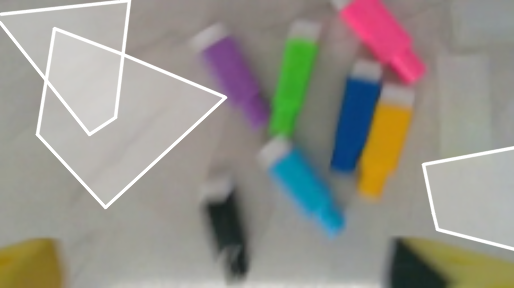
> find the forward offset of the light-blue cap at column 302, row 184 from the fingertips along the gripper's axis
The approach-axis offset between the TCP and the light-blue cap at column 302, row 184 is 6.1 centimeters.
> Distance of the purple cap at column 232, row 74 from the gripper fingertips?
The distance from the fingertips to the purple cap at column 232, row 74 is 8.5 centimeters.
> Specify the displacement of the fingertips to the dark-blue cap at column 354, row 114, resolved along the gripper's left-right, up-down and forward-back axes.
The gripper-frame move from the fingertips to the dark-blue cap at column 354, row 114 is 4.6 centimeters right, 0.1 centimeters up and 6.6 centimeters forward.
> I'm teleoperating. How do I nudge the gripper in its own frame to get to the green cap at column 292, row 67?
From the current fingertip position, the green cap at column 292, row 67 is reached by moving 2.5 centimeters right, 1.5 centimeters up and 7.5 centimeters forward.
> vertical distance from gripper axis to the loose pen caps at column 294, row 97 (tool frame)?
Viewed through the wrist-mounted camera, the loose pen caps at column 294, row 97 are displaced vertically from the gripper's boresight by 0.4 centimeters up.
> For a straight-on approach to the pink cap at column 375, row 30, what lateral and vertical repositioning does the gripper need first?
The lateral and vertical move bringing the gripper in line with the pink cap at column 375, row 30 is 5.2 centimeters right and 2.9 centimeters up.
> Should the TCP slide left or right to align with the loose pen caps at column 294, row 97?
To reach the loose pen caps at column 294, row 97, the hand has to go right.
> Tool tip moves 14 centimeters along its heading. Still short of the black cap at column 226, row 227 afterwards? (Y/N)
N.
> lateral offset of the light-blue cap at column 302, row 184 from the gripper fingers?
The TCP must translate sideways to align with the light-blue cap at column 302, row 184, by 2.9 centimeters right.
